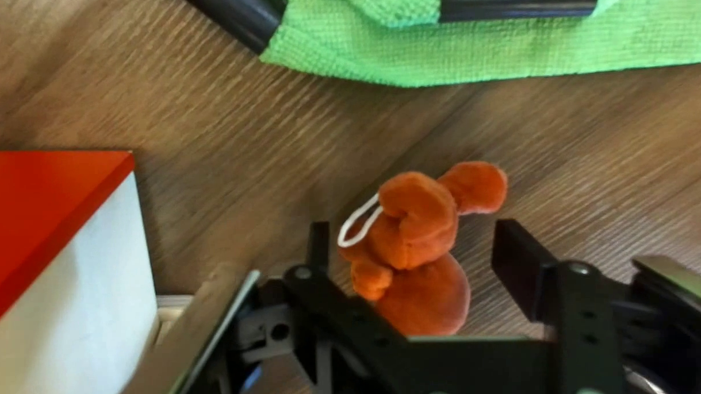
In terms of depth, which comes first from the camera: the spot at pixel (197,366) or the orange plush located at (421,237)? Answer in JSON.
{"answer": "spot at pixel (197,366)"}
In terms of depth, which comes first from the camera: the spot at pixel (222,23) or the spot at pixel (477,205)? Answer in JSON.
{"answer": "spot at pixel (222,23)"}
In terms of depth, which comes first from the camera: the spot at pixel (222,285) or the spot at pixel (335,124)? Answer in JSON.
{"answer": "spot at pixel (222,285)"}
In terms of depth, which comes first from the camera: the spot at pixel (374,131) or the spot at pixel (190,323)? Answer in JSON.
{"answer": "spot at pixel (190,323)"}
